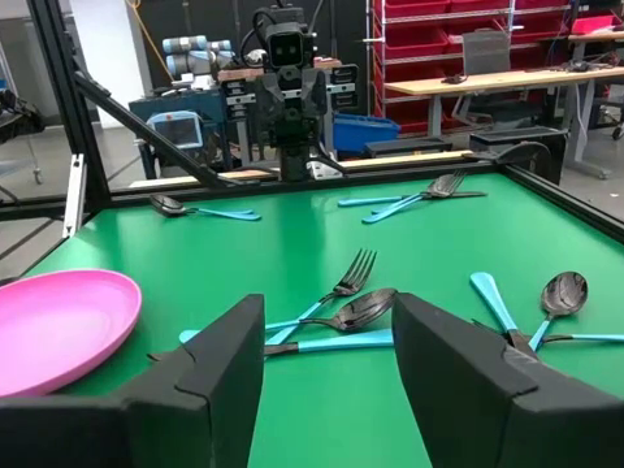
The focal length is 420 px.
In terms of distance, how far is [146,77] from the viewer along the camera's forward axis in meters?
4.520

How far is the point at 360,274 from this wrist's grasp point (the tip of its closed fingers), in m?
0.355

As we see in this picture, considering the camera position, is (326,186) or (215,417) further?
(326,186)

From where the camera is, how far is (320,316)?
40.0 centimetres

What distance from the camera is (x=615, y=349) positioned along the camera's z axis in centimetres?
33.8

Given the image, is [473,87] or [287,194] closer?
[287,194]

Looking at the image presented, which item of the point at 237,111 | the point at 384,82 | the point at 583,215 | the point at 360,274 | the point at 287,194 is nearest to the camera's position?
the point at 360,274

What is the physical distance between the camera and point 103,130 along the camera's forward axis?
5.132m

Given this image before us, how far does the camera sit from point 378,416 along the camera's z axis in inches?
11.38

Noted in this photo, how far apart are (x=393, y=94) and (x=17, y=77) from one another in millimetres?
3825

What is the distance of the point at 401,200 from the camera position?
0.670 meters

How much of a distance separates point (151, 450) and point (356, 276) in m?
0.423

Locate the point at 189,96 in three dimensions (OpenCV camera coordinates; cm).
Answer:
(-76.4, -85.0, 256.6)

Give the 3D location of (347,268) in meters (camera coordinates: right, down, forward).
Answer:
(0.040, 0.039, 0.481)

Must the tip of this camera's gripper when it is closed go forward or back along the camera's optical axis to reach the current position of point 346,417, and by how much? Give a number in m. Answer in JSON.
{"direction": "forward", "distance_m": 0.180}

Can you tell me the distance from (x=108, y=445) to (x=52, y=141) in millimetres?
6043

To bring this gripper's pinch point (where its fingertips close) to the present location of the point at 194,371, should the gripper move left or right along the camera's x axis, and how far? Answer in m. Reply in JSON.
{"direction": "left", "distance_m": 0.023}

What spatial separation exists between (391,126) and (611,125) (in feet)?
8.388

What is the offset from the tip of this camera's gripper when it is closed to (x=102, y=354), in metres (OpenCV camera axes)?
(-0.174, 0.078, 0.219)

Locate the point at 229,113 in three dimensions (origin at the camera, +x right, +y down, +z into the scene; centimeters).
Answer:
(-53.2, -77.0, 267.0)

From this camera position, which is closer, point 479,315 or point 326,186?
point 479,315

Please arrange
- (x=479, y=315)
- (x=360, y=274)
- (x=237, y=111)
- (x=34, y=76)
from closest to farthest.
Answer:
1. (x=479, y=315)
2. (x=360, y=274)
3. (x=237, y=111)
4. (x=34, y=76)

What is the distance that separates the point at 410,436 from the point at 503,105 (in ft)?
12.448

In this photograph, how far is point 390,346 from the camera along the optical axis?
35.5 centimetres

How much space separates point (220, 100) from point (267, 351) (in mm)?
2507

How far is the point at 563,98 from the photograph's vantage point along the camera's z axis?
406.7 cm

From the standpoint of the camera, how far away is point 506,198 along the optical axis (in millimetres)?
644
